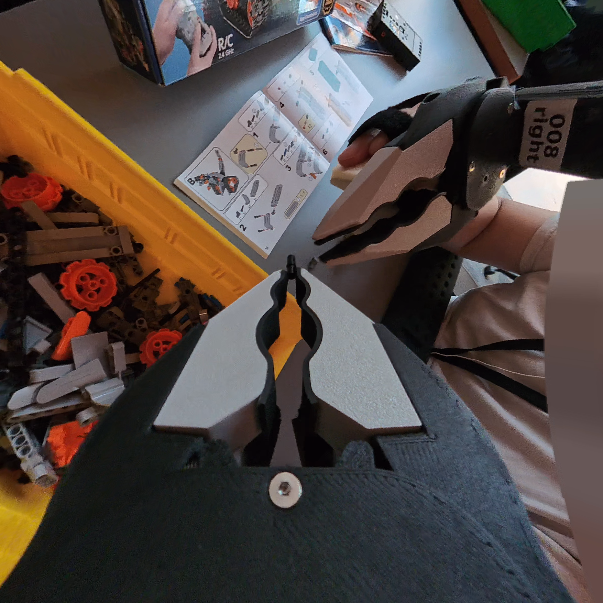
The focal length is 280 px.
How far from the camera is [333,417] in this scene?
0.068m

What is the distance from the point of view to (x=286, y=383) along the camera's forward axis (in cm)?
32.1

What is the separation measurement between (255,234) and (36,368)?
8.81 inches

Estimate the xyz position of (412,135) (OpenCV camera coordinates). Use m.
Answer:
(0.058, -0.088, 0.146)

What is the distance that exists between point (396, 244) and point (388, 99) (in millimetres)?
464

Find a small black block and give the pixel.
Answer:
(395, 35)

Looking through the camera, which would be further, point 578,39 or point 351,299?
point 578,39

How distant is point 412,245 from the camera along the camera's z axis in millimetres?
181

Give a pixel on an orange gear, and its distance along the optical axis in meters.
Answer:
[88,284], 0.206 meters

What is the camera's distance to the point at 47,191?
204 mm

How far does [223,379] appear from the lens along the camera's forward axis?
2.99 inches

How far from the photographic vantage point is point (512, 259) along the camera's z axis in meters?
0.437

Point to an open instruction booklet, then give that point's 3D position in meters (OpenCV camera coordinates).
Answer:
[274, 167], at (-0.033, -0.165, 0.336)

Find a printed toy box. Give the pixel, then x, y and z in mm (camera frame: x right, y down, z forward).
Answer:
(213,21), at (-85, -272, 262)

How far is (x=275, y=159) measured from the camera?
0.336 m

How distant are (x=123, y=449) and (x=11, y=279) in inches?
7.71

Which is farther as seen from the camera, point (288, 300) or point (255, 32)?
point (255, 32)

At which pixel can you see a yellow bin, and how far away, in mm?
(142,196), 193 mm

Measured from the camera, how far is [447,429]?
0.065 meters

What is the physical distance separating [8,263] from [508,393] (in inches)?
19.74

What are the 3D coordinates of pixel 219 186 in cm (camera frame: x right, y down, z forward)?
(-9.1, -12.9, 30.5)

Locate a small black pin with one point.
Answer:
[290,263]

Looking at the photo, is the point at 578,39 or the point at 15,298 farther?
the point at 578,39
